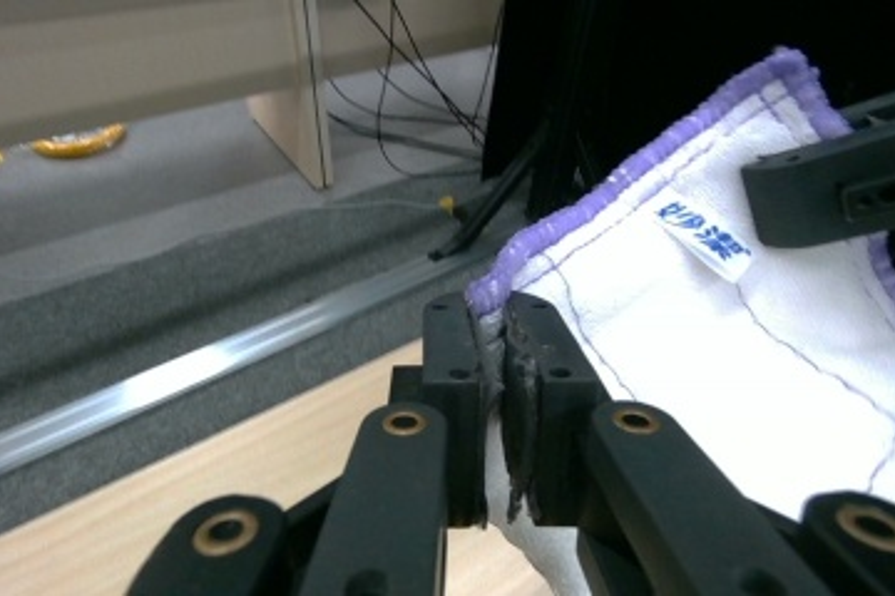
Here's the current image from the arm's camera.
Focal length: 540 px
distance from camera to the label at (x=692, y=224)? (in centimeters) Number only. 13.4
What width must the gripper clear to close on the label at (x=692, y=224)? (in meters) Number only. 0.012
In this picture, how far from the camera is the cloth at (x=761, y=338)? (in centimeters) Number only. 14.2
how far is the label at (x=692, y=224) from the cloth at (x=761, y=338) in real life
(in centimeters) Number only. 3.7
